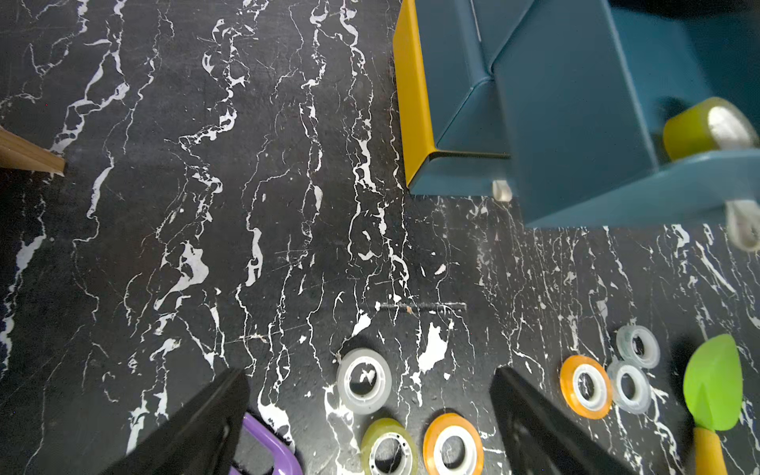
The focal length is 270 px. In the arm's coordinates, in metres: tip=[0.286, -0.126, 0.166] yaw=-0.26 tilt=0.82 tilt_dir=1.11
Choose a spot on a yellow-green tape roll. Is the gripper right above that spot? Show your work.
Yellow-green tape roll: at (386, 429)
Spot straight below the gripper: (335, 349)
Gap right in the image ≈ 0.043 m
Gap up in the image ≈ -0.057 m
Image right, in the arm's axes = (cos(yaw), sin(yaw)) = (cos(-0.26), sin(-0.26)) = (0.966, -0.257)
Image up, in the arm's axes = (-sin(yaw), cos(yaw)) = (0.257, 0.966)
Move = gap right × image right + gap up × image up = 0.043 × (0.966, -0.257) + (-0.057) × (0.257, 0.966) = (0.027, -0.066) m
New position = tip + move = (0.286, -0.126) + (0.027, -0.066) = (0.313, -0.192) m
Length of the move = √(0.027² + (-0.066)²) = 0.071 m
Lined up (within 0.02 m)? 0.071 ≥ 0.02, so no
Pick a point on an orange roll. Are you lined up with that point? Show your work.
Orange roll: at (592, 408)
Spot straight below the gripper: (335, 349)
Gap right in the image ≈ 0.257 m
Gap up in the image ≈ -0.054 m
Image right, in the arm's axes = (cos(yaw), sin(yaw)) = (cos(-0.26), sin(-0.26)) = (0.966, -0.257)
Image up, in the arm's axes = (-sin(yaw), cos(yaw)) = (0.257, 0.966)
Move = gap right × image right + gap up × image up = 0.257 × (0.966, -0.257) + (-0.054) × (0.257, 0.966) = (0.234, -0.118) m
New position = tip + move = (0.286, -0.126) + (0.234, -0.118) = (0.520, -0.244) m
Length of the move = √(0.234² + (-0.118)²) = 0.262 m
Lined up (within 0.02 m)? 0.262 ≥ 0.02, so no
